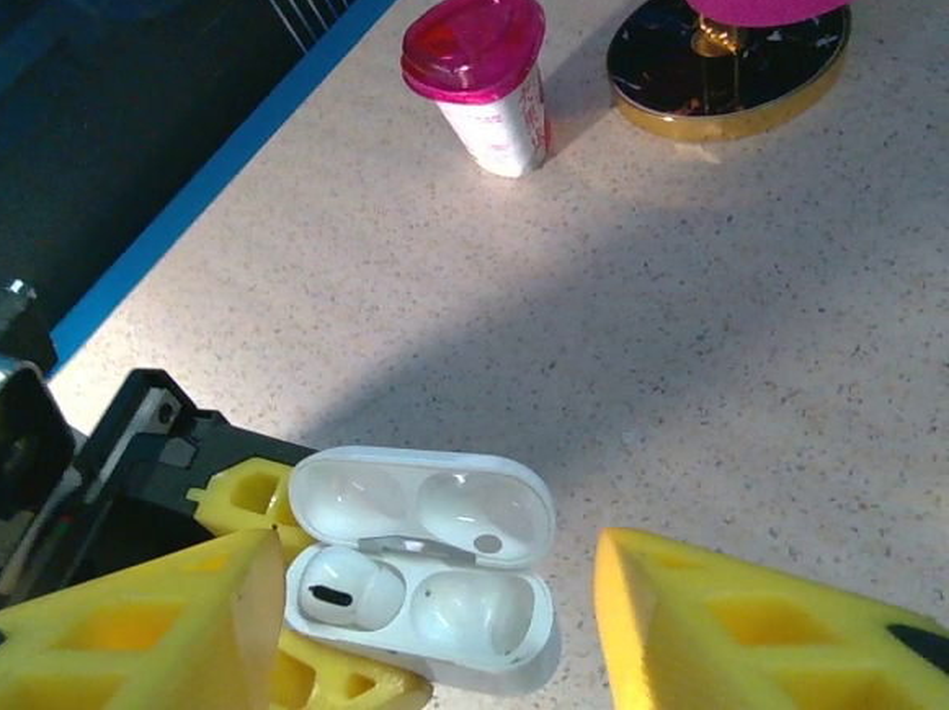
Do the gripper's fingertips sit more than 6 cm away from the white case at pixel (x=461, y=523), measured in a straight line? Format: JSON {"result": false}
How should the white case at pixel (x=461, y=523) be displaced, using the camera's left/right, up/down and forward/back directions, so that it sits where the earbud at pixel (x=348, y=588) is? (Unit: centimeters) Round it. Positive means right and up and forward. Format: JSON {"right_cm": -2, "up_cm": -1, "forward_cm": 0}
